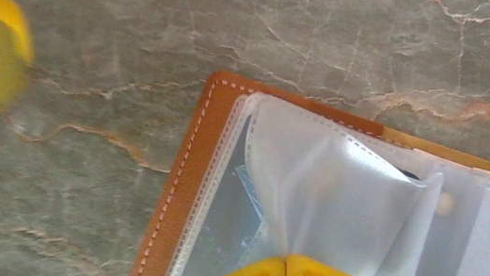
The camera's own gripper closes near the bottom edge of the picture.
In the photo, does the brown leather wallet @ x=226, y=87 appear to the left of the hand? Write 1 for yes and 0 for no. 1
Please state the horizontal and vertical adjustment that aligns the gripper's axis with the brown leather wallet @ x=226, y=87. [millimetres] left by 21 mm, up by 33 mm
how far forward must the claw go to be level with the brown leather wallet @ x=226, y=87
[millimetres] 51 mm
